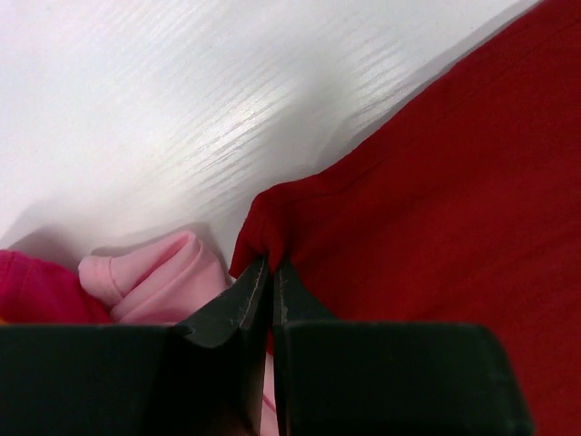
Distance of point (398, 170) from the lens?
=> 15 cm
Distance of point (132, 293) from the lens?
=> 16 cm
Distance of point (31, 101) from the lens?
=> 15 cm
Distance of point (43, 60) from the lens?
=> 15 cm
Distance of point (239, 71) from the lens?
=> 14 cm
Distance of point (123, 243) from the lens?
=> 17 cm
